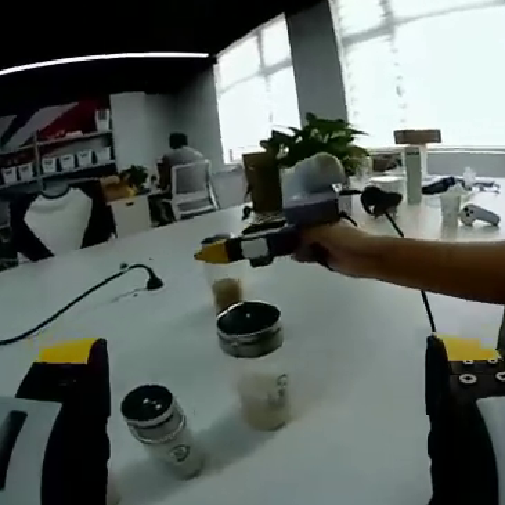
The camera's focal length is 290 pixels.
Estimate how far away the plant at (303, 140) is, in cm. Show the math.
True span: about 33.7 cm
Opposite edges: (269, 137), (363, 148)
Span in the image = sqrt((363 - 269)^2 + (148 - 137)^2) = 95 px
Depth = focal length * true span / span in the image = 290 * 33.7 / 95 = 102.9 cm
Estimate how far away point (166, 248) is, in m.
0.862
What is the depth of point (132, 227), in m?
2.678
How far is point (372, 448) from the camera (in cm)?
18.0
